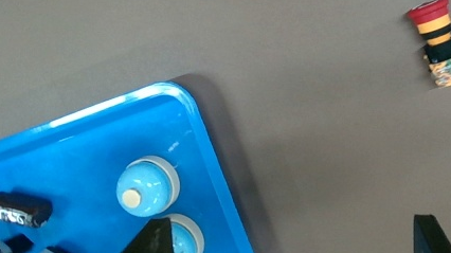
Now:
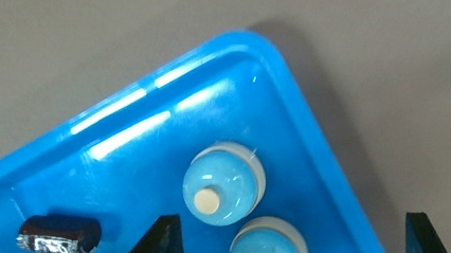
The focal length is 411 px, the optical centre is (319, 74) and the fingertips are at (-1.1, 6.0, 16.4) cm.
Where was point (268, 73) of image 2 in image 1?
[186, 114]
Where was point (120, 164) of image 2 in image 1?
[72, 160]
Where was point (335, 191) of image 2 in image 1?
[224, 205]
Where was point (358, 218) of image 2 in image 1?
[236, 225]
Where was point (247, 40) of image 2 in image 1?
[174, 88]
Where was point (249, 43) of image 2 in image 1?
[175, 91]
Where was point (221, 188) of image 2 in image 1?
[143, 190]
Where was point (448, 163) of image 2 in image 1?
[309, 194]
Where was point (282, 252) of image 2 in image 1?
[182, 241]
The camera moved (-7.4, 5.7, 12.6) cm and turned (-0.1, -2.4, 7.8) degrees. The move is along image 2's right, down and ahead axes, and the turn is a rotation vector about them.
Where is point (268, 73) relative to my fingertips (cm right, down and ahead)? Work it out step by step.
Same point in image 1: (186, 114)
Lens distortion: small
Without the rotation = (186, 114) rotated by (0.1, 2.4, -7.8) degrees = (211, 129)
Shift in x = 211 − 268 = -57 px
Pixels from centre = 211 − 319 = -108 px
Depth = (focal length × move right − pixels from centre × move ahead) ÷ shift = (411 × (-7.4) − (-108) × 12.6) ÷ (-57) = (-3041.4 − (-1360.8)) ÷ (-57) = -1680.6 ÷ (-57) = 29.5 cm
Right of the camera = (x − centre x) × depth ÷ focal length = (268 − 319) × 29.5 ÷ 411 = -3.7 cm
Down from the camera = (y − centre y) × depth ÷ focal length = (73 − 74) × 29.5 ÷ 411 = -0.1 cm
Offset = (right, down, depth) − fingertips = (-3.7, -0.1, 29.5) − (-1.1, 6.0, 16.4) = (-2.6, -6.1, 13.1) cm
Would the fingertips close on that exact spot? no
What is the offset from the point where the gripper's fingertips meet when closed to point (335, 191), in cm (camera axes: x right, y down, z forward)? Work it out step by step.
Same point in image 1: (224, 205)
Lens distortion: small
Without the rotation = (224, 205) rotated by (0.1, 2.4, -7.8) degrees = (260, 214)
Shift in x = 260 − 335 = -75 px
Pixels from centre = 260 − 319 = -59 px
Depth = (focal length × move right − pixels from centre × move ahead) ÷ shift = (411 × (-7.4) − (-59) × 12.6) ÷ (-75) = (-3041.4 − (-743.4)) ÷ (-75) = -2298 ÷ (-75) = 30.6 cm
Right of the camera = (x − centre x) × depth ÷ focal length = (335 − 319) × 30.6 ÷ 411 = 1.2 cm
Down from the camera = (y − centre y) × depth ÷ focal length = (191 − 74) × 30.6 ÷ 411 = 8.7 cm
Offset = (right, down, depth) − fingertips = (1.2, 8.7, 30.6) − (-1.1, 6.0, 16.4) = (2.3, 2.7, 14.2) cm
Would the fingertips close on that exact spot? no
